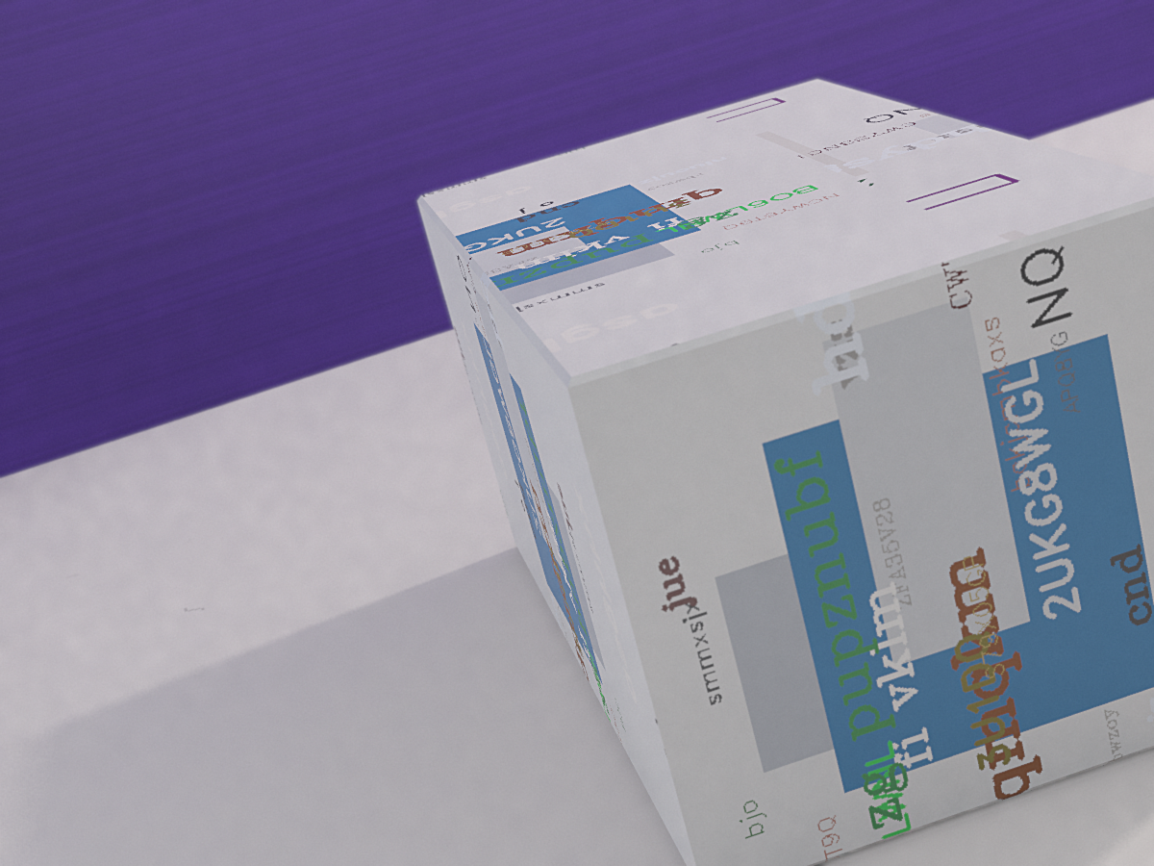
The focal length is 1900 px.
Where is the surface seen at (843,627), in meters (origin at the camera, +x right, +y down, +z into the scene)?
(0.029, 0.021, 0.208)

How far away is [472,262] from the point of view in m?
0.257

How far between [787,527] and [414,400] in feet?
0.777

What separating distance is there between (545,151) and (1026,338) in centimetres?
43.1

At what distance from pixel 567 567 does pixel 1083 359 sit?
0.253 ft

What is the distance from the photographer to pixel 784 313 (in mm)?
198

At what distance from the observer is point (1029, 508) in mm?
209

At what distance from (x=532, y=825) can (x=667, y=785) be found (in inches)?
1.25

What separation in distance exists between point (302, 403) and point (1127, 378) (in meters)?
0.277

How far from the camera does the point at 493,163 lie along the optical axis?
0.618 meters

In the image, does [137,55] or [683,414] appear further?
[137,55]

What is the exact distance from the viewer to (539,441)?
0.783 ft

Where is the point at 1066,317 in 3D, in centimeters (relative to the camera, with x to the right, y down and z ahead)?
(5.2, -1.2, 20.4)

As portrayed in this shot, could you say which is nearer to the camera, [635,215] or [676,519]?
[676,519]

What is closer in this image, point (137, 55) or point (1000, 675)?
point (1000, 675)

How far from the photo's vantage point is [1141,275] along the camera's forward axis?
204 mm

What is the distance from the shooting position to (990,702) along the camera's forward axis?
21.5cm

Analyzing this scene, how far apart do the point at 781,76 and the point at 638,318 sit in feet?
1.469

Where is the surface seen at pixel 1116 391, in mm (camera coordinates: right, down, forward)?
(59, -5, 207)

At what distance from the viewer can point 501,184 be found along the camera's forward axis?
0.303m

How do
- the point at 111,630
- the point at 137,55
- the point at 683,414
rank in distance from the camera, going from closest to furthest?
the point at 683,414 < the point at 111,630 < the point at 137,55

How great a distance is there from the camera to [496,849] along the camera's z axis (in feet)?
0.780

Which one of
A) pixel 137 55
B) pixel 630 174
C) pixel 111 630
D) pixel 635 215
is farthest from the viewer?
pixel 137 55
